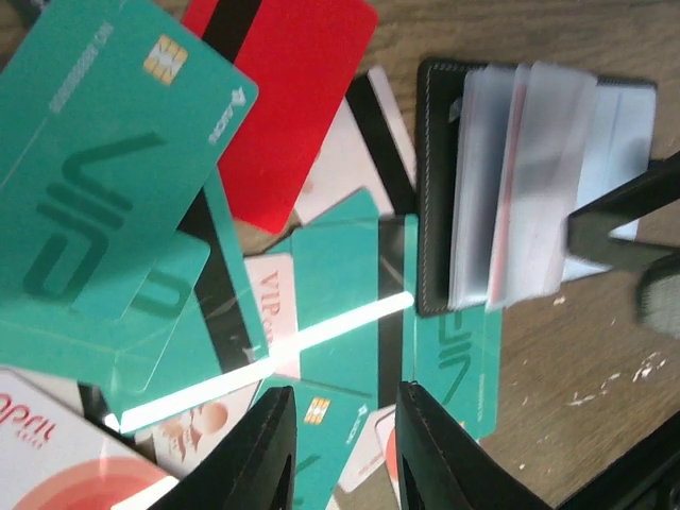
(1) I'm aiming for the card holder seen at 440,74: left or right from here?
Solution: Right!
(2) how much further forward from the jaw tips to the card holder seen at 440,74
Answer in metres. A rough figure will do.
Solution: That'd be 0.10m.
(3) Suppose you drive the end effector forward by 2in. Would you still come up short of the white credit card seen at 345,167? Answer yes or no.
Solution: Yes.
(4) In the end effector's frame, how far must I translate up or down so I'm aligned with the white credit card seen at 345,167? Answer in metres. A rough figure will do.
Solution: It's 0.04m up in the gripper's frame.
